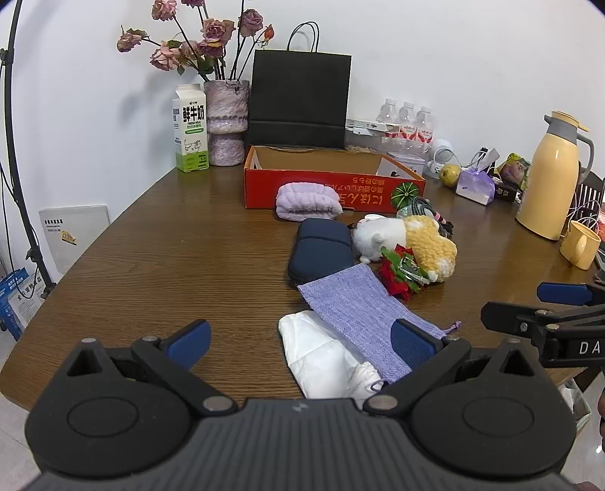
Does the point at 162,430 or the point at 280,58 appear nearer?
the point at 162,430

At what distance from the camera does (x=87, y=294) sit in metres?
0.255

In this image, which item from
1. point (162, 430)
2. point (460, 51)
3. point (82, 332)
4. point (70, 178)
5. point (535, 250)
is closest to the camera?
point (162, 430)

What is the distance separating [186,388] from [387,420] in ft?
0.164

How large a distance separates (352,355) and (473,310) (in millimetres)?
174

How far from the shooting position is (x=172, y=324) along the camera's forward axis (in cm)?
23.9

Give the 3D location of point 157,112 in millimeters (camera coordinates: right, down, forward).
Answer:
(-452, -438, 723)

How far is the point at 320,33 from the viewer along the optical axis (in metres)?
0.641

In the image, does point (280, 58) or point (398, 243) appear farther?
point (280, 58)

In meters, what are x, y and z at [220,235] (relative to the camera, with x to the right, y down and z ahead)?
(-0.116, -0.023, 0.391)

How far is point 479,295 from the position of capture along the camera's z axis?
0.306 metres

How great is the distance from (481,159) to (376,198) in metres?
0.402

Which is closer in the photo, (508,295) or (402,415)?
(402,415)

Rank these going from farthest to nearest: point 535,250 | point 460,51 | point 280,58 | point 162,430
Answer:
point 460,51 > point 280,58 > point 535,250 > point 162,430

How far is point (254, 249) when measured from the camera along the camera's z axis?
367 millimetres

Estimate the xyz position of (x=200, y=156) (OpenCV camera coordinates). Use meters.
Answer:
(-0.264, -0.249, 0.678)

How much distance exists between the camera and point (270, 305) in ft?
0.904

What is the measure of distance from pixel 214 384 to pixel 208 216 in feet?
1.025

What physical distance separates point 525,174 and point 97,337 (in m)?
1.246

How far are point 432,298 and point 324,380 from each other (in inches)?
6.90

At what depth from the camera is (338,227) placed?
37.2 cm

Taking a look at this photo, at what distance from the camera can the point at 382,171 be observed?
66.4 cm

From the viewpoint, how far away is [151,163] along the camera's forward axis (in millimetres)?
806
